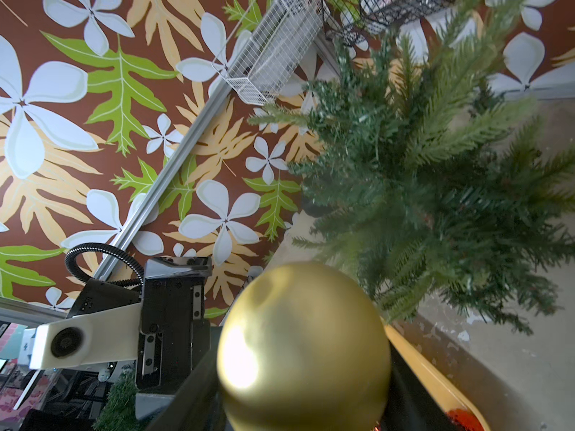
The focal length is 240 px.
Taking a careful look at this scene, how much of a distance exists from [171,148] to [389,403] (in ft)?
2.368

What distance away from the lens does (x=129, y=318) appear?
0.249 metres

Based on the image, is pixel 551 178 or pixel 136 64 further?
pixel 136 64

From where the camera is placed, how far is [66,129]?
1.871 ft

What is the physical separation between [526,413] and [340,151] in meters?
0.377

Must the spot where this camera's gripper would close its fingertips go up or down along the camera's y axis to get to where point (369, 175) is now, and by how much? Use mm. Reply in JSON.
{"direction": "up", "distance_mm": 82}

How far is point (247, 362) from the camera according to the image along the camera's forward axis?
70mm

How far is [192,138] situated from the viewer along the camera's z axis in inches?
26.23

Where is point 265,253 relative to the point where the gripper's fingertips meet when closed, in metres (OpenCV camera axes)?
(-0.083, 0.079, 0.809)

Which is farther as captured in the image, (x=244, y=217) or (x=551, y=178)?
(x=244, y=217)

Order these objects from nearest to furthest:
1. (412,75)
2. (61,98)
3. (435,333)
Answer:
(412,75) → (435,333) → (61,98)

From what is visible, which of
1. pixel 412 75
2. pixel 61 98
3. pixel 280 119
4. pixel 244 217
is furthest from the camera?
pixel 244 217

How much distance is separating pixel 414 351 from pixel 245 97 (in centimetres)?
67.8

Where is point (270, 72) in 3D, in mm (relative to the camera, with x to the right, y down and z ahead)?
(-38, -317, 574)

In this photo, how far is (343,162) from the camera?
23.7cm

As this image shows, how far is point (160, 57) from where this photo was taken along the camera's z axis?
1.980 feet

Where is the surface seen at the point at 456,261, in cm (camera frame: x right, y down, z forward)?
(12.0, 3.0, 16.6)

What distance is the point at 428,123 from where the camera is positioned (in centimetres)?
18.5

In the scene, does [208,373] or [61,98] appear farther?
[61,98]

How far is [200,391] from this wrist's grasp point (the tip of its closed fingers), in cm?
3.9

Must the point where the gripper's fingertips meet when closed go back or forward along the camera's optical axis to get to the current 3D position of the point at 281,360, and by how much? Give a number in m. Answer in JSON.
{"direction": "back", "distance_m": 0.027}

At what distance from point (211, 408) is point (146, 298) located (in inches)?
8.65

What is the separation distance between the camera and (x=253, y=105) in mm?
733

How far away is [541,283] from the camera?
166 mm

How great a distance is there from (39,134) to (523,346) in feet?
3.121

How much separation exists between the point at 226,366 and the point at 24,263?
81.7 centimetres

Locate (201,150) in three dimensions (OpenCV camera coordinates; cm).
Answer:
(-24.3, -17.4, 70.5)
